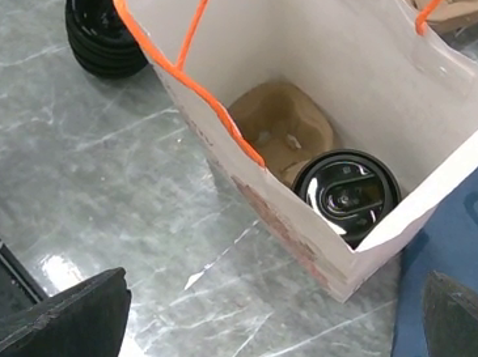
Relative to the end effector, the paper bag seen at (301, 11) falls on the right.
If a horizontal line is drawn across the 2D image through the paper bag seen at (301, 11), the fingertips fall below it.
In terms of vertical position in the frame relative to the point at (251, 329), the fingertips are further up.
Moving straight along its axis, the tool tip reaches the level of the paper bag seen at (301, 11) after 29 cm.
